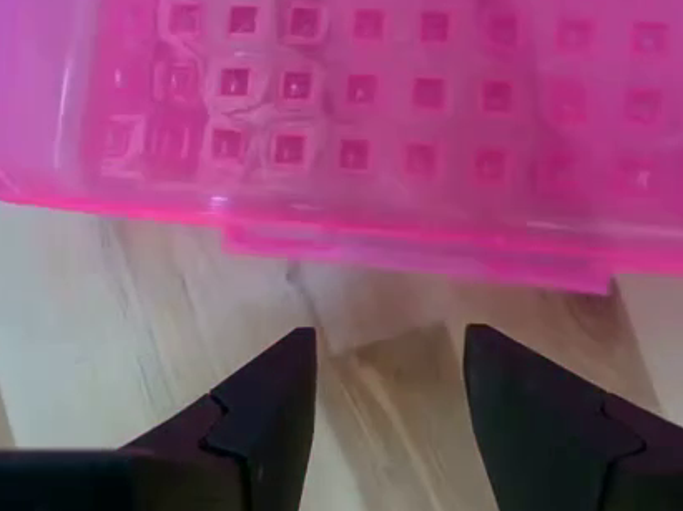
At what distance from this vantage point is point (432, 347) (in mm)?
141

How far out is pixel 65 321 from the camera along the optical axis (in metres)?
0.158

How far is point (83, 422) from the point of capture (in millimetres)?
156

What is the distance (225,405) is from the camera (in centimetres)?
7.0

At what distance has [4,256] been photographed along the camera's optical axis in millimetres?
161

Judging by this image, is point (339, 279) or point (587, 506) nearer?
point (587, 506)

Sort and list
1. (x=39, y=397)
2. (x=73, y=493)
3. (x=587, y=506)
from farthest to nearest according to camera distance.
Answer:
(x=39, y=397) > (x=587, y=506) > (x=73, y=493)

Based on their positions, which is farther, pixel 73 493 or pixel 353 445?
pixel 353 445

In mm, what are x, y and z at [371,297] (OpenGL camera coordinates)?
(8, -11, -144)

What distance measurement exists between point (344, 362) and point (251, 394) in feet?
0.237

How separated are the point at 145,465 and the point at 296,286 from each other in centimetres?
11.1

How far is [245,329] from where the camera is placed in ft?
0.489

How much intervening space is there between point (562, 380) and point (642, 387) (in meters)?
0.071

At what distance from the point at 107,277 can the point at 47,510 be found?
130 mm

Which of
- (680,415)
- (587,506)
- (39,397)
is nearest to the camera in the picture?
(587,506)

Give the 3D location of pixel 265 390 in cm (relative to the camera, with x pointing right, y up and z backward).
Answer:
(-1.1, -1.9, -7.5)

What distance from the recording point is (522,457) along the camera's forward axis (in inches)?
3.11

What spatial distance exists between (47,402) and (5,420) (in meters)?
0.015

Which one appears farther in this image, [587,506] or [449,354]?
[449,354]

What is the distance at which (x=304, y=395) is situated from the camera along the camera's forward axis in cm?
8.8

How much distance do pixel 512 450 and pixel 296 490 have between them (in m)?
0.035

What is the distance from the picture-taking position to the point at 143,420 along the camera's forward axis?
6.02 inches

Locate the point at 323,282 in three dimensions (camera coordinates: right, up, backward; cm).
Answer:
(-0.5, -0.7, -14.6)
